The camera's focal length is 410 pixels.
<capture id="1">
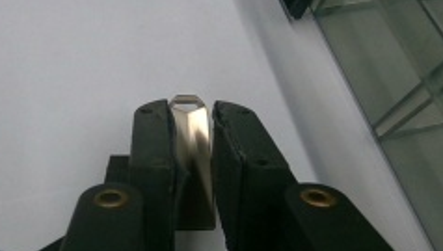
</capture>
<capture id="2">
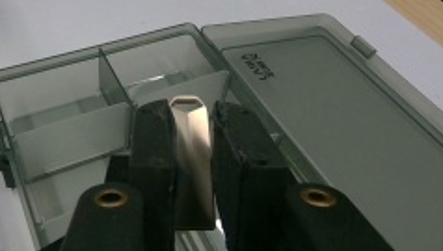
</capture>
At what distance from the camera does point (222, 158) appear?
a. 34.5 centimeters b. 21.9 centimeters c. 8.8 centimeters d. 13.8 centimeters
c
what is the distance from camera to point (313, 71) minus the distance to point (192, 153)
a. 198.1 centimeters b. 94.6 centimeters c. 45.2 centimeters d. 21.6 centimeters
d
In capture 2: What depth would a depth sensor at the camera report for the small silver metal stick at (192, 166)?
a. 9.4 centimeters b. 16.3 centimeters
a
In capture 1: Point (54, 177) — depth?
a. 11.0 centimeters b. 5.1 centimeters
a
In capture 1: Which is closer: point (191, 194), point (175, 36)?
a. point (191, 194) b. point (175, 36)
a
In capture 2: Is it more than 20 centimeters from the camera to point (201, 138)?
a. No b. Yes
a
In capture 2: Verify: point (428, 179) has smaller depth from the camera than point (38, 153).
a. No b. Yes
a
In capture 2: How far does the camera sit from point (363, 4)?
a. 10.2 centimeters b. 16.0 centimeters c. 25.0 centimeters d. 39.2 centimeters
d
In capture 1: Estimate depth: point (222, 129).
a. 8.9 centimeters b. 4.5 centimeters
a
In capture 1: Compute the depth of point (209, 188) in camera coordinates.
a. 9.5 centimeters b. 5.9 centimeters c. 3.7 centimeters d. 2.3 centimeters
a
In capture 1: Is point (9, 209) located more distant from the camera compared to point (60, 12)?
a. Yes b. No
b
